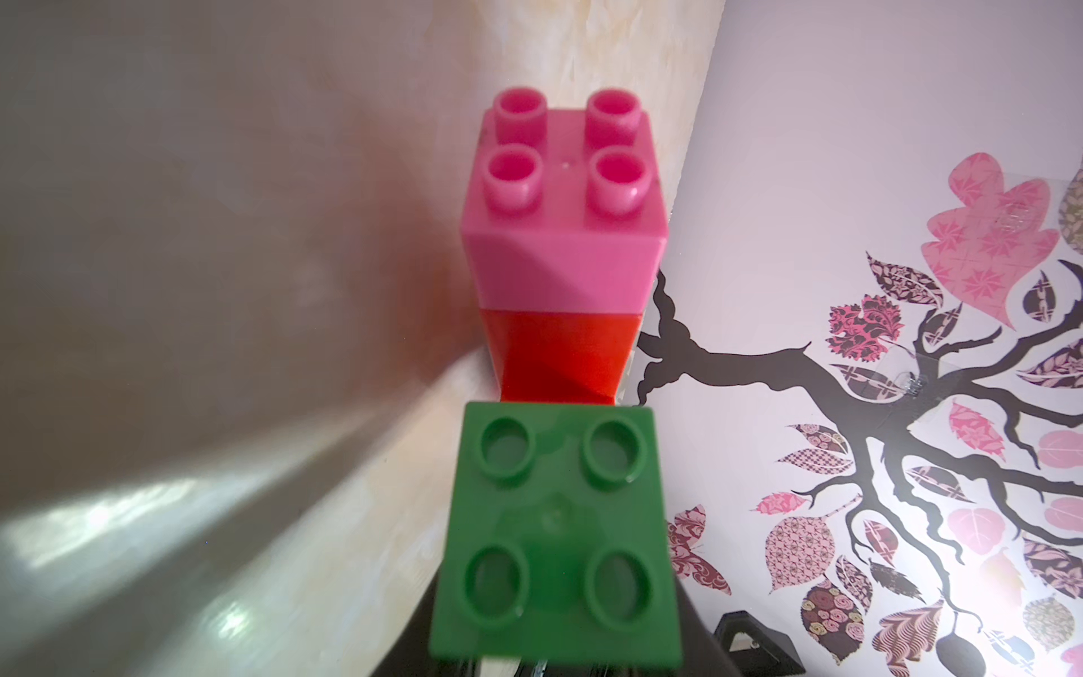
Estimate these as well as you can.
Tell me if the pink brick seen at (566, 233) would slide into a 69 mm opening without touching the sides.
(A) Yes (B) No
A
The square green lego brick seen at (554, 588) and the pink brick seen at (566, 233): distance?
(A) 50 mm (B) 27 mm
A
